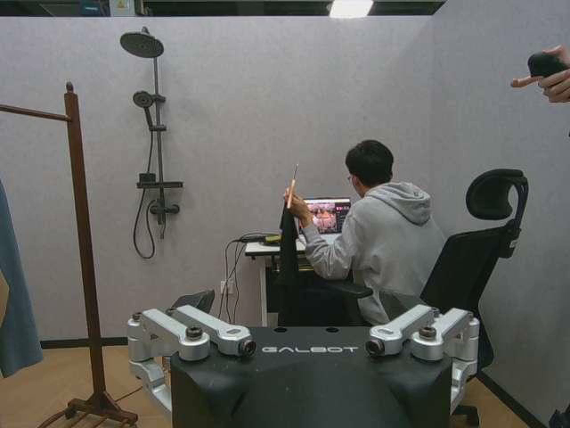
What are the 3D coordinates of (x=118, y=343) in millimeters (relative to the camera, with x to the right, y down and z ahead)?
(-1111, 867, 2363)

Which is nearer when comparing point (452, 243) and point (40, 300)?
point (452, 243)

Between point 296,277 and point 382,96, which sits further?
point 382,96

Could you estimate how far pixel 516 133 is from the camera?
1527 mm

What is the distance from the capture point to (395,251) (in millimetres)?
1251

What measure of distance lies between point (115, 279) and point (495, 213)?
221.6 cm

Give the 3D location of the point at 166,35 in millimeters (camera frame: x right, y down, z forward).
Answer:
(-724, -1144, 2185)

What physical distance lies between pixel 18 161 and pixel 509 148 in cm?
280.9

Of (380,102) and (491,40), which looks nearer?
(491,40)

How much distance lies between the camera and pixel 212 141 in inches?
89.14

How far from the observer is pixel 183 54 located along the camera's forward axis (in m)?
2.202

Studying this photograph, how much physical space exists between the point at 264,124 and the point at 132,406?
5.774 ft

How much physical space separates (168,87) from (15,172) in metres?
1.134

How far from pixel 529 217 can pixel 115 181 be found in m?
2.284

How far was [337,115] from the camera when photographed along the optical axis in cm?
228.0

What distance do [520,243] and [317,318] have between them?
37.12 inches

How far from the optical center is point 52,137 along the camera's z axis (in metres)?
2.219

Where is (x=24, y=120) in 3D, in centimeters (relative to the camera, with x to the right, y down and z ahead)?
(-162.7, -60.6, 218.5)

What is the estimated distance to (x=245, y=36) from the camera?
86.85 inches

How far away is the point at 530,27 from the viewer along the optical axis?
4.703ft

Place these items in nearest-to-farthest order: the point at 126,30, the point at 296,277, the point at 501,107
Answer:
the point at 296,277
the point at 501,107
the point at 126,30

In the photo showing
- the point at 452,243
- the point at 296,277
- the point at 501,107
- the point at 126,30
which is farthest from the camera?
the point at 126,30

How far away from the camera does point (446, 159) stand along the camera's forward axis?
2.122 m
